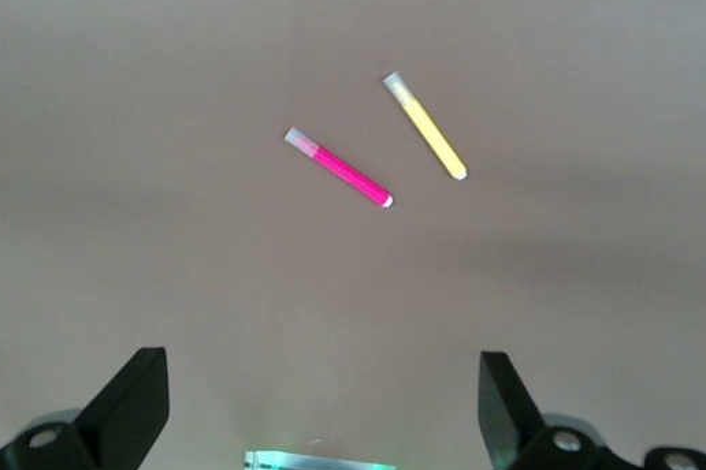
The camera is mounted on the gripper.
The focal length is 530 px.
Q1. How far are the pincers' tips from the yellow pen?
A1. ~15.7 inches.

